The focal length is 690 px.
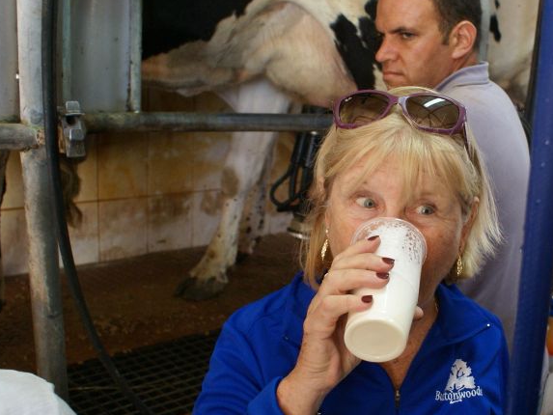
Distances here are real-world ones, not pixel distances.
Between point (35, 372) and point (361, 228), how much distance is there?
1803 mm

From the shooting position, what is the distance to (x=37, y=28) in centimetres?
132

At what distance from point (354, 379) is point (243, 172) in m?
2.59

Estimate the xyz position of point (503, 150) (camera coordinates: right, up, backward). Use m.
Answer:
(0.51, 0.13, -1.54)

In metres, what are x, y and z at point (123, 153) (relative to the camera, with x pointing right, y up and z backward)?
(-0.83, 0.29, -3.85)

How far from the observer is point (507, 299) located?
1.63 metres

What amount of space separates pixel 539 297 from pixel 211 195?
12.7 feet

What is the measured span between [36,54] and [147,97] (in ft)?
8.31

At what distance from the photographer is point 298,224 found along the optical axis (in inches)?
101

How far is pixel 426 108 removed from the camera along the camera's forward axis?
3.62 feet

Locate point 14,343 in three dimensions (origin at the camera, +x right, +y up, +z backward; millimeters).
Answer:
(-956, -498, -2571)

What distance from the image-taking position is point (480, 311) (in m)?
1.20

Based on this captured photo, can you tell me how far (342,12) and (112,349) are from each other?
1.65 m

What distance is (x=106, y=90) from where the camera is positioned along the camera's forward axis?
5.09 ft

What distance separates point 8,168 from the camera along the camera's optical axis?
11.3 ft

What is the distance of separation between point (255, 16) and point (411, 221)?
6.81 ft

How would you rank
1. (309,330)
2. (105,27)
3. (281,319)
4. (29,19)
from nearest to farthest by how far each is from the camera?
(309,330)
(281,319)
(29,19)
(105,27)

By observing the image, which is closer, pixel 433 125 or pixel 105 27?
pixel 433 125

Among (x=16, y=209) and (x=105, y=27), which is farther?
(x=16, y=209)

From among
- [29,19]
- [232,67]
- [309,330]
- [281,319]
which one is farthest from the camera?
[232,67]

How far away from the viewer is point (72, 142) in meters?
1.36

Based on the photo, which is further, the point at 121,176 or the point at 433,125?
the point at 121,176

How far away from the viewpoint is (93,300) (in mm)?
3102
